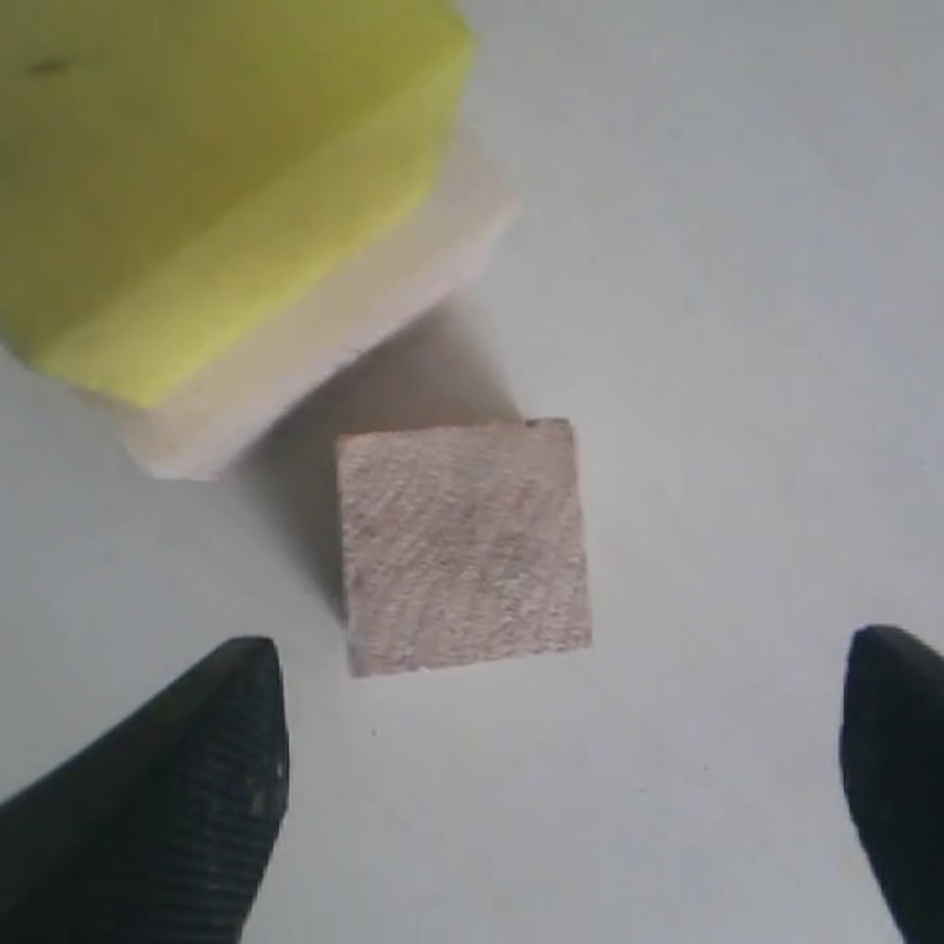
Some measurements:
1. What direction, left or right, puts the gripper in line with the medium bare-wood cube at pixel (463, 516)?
left
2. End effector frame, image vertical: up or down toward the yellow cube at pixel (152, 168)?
up
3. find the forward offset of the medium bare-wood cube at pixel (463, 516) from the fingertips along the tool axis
approx. 78 millimetres
